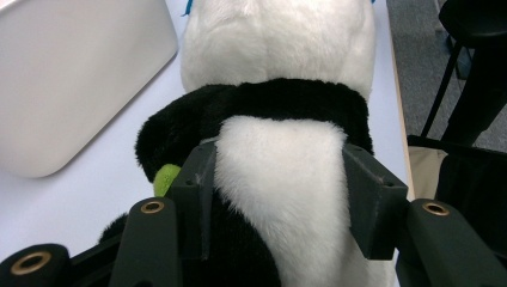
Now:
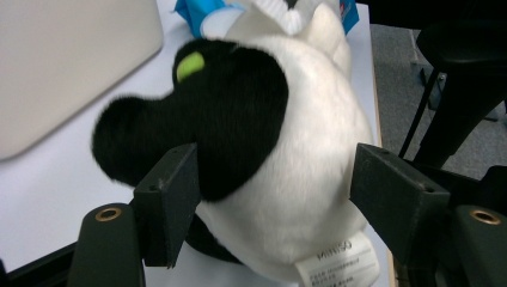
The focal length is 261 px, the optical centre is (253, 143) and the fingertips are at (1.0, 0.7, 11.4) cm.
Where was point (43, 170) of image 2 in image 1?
[82, 182]
